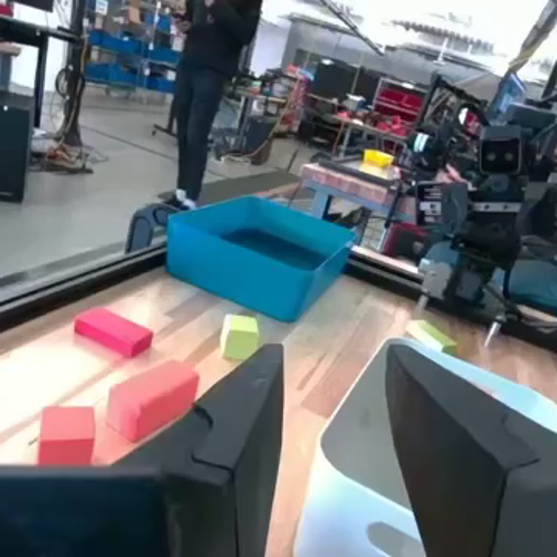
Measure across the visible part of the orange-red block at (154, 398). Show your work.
True size ≈ 6.8 cm
Endpoints: (109, 421), (197, 377)
Apparent size = √((197 - 109)² + (421 - 377)²) = 98 px
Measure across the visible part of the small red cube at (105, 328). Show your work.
True size ≈ 6.6 cm
Endpoints: (79, 316), (148, 348)
Apparent size = √((148 - 79)² + (348 - 316)²) = 76 px
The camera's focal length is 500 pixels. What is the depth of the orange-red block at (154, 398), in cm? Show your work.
Depth = focal length × true size / apparent size = 500 × 6.8 / 98 = 34.7 cm
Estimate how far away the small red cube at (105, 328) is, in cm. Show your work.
Depth = focal length × true size / apparent size = 500 × 6.6 / 76 = 43.4 cm
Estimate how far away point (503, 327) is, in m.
0.721
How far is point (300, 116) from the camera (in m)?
4.568
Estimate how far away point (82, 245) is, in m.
2.770
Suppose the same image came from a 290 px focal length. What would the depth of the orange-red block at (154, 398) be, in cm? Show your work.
Depth = focal length × true size / apparent size = 290 × 6.8 / 98 = 20.1 cm
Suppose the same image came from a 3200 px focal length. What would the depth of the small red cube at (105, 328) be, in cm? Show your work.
Depth = focal length × true size / apparent size = 3200 × 6.6 / 76 = 277.9 cm
